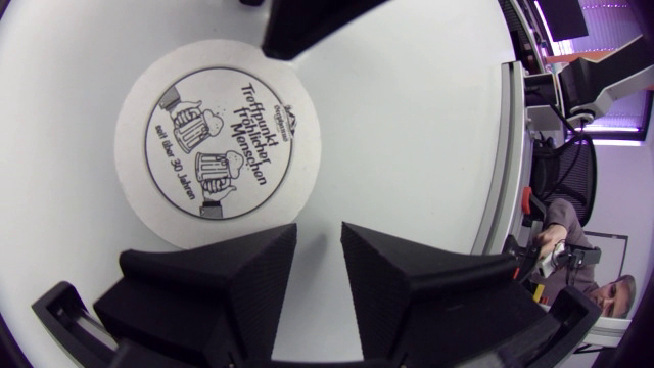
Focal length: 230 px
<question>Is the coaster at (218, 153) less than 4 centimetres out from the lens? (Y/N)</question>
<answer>N</answer>
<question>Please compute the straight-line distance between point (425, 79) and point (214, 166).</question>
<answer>Going straight from point (425, 79) to point (214, 166) covers 16.3 centimetres.</answer>
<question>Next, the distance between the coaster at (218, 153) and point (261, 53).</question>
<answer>From the coaster at (218, 153) to point (261, 53) it is 5.4 centimetres.</answer>
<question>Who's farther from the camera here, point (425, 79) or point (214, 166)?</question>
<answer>When point (425, 79) and point (214, 166) are compared by camera distance, the farther is point (425, 79).</answer>
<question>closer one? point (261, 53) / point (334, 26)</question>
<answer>Between point (261, 53) and point (334, 26), the one closer to the camera is point (334, 26).</answer>
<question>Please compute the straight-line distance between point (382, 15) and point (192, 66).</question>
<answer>The 3D distance between point (382, 15) and point (192, 66) comes to 13.5 centimetres.</answer>
